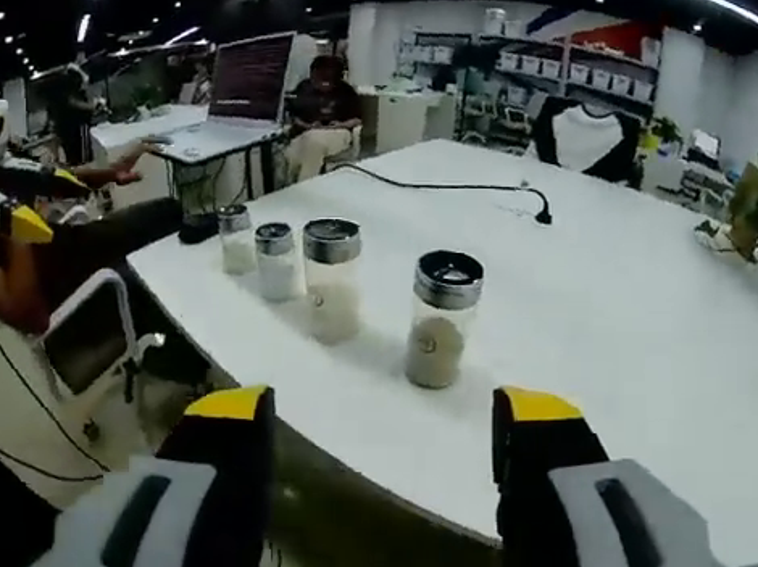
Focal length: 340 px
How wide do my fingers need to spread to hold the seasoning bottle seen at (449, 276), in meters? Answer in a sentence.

Edge to edge, the seasoning bottle seen at (449, 276) spans 0.045m.

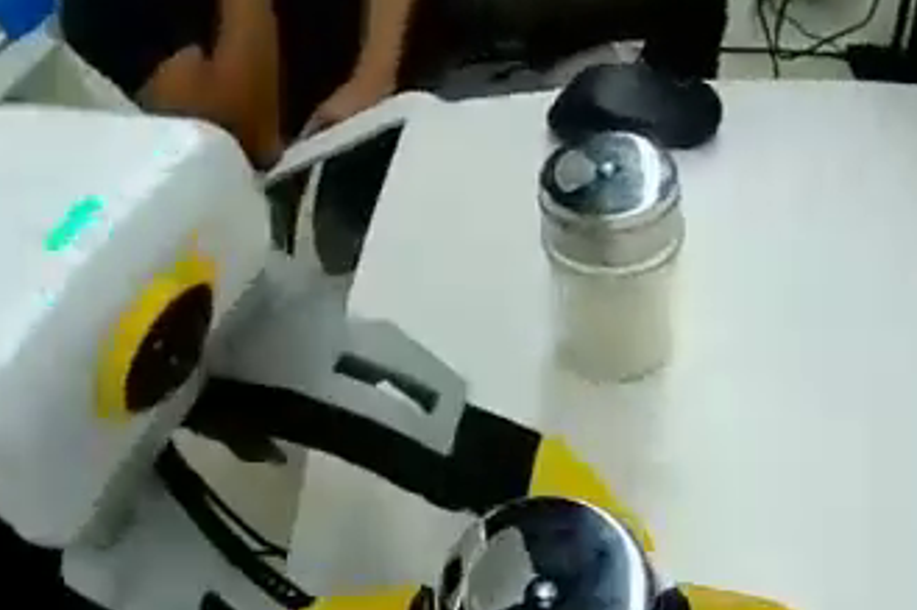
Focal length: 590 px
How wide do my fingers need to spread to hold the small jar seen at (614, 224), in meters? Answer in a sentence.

Edge to edge, the small jar seen at (614, 224) spans 0.040m.

